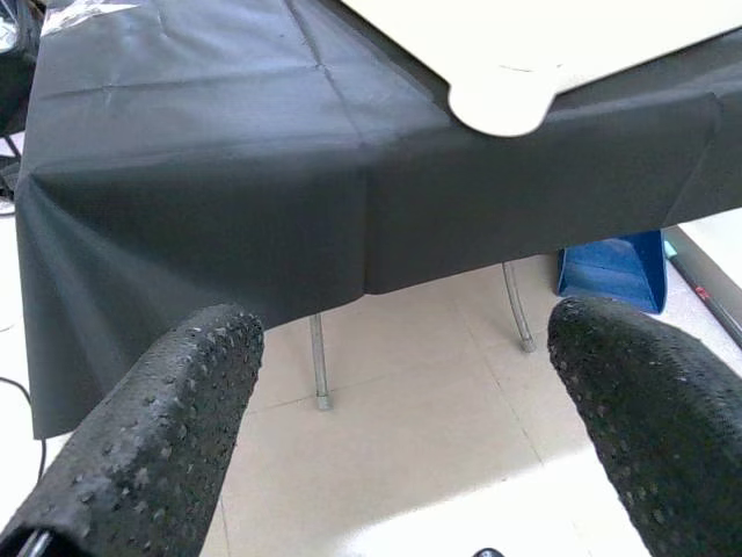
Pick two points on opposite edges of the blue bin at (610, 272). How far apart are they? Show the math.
Real size ≈ 23.6 cm
Edges: (559, 272), (666, 272)
Apparent size = 666 − 559 = 107 px
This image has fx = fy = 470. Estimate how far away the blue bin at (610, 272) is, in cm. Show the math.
Distance from the camera = focal length × real size ÷ apparent size = 470 × 23.6 ÷ 107 = 103.7 cm
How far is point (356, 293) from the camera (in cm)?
30.2
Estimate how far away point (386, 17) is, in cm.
28.9
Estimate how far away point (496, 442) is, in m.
0.860
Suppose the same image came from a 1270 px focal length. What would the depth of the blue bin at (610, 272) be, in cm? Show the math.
Distance from the camera = focal length × real size ÷ apparent size = 1270 × 23.6 ÷ 107 = 280.1 cm
